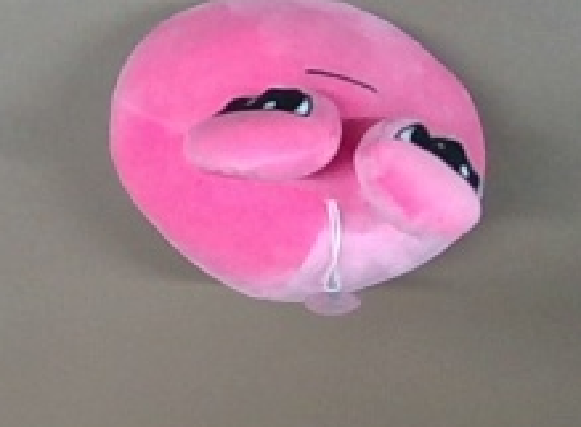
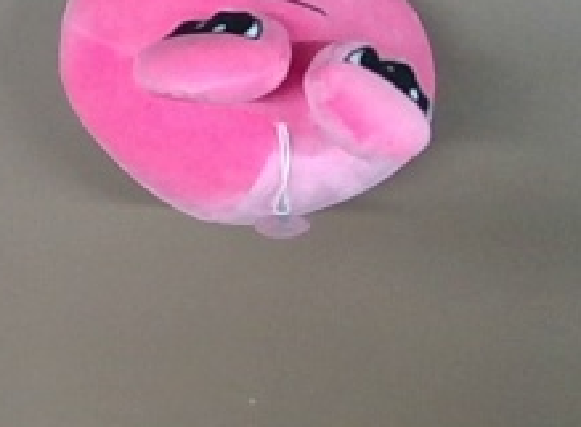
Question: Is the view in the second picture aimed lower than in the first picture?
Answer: yes

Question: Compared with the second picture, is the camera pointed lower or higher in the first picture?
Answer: higher

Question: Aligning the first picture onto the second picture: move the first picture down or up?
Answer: up

